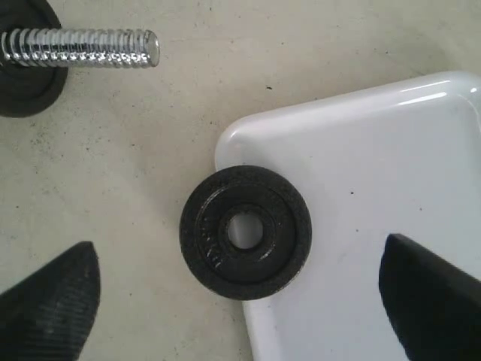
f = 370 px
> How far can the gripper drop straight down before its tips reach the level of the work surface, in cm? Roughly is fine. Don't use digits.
Sixteen centimetres
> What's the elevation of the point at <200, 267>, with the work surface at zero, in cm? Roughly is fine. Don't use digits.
Three centimetres
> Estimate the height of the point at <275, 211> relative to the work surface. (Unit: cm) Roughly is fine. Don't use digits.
Two centimetres
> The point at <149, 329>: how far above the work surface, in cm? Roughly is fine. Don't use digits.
Zero centimetres
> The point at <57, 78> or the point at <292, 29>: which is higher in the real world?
The point at <57, 78>
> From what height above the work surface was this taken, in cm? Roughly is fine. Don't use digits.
Twenty-eight centimetres
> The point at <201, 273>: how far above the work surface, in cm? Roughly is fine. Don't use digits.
Three centimetres
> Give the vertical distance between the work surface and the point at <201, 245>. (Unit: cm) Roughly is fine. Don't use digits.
Three centimetres
